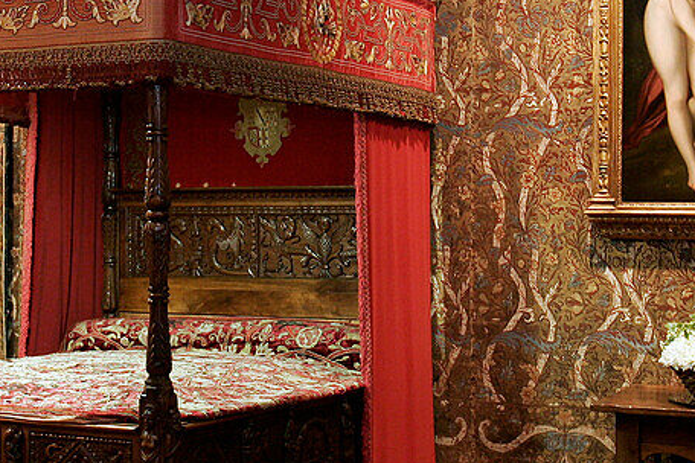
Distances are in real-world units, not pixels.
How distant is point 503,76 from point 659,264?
1139mm

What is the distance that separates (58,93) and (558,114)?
2520mm

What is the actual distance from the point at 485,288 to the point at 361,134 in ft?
3.74

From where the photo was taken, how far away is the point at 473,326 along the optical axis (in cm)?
721

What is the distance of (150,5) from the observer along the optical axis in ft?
16.4

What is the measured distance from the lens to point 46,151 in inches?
298

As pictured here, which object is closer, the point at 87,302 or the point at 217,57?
the point at 217,57

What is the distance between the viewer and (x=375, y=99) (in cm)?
650

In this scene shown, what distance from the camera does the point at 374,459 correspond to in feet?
21.3

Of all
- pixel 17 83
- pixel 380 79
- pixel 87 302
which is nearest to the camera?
pixel 17 83

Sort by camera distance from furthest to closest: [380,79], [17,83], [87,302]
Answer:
[87,302] → [380,79] → [17,83]

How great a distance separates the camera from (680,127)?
22.2 feet

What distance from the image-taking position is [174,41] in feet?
16.4

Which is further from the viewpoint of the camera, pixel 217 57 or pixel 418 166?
pixel 418 166

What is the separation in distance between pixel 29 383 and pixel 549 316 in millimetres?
2487

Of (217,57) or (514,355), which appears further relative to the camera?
(514,355)

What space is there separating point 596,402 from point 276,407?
136 centimetres

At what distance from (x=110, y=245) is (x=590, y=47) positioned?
2.68m

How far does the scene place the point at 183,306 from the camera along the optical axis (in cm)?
771

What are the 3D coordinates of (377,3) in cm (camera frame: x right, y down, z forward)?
(13, -99, 652)

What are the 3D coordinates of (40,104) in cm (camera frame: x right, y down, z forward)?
(-159, -66, 758)

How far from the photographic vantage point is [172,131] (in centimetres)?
777

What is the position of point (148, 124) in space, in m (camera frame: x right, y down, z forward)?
(-0.68, -0.37, 5.02)
